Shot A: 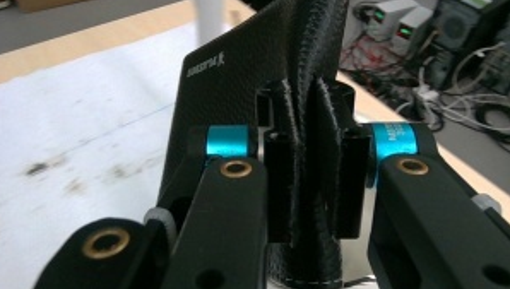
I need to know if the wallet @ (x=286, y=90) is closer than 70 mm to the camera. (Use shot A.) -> no
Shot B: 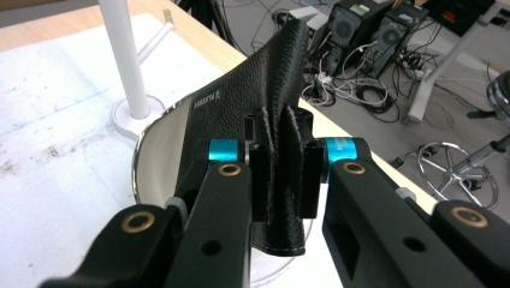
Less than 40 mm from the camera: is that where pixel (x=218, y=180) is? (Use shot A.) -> no
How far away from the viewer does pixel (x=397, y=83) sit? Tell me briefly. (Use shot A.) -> About 1483 mm from the camera.
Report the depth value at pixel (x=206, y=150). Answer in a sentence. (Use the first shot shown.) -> I'd estimate 90 mm.
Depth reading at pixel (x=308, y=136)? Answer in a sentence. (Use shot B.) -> Pixel (x=308, y=136) sits about 95 mm away.
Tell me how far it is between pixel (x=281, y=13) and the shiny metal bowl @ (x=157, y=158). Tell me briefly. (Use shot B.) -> Estimated: 1789 mm.
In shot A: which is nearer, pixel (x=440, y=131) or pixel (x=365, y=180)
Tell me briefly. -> Going with pixel (x=365, y=180).
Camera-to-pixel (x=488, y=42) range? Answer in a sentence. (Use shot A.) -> It's roughly 1391 mm from the lens.
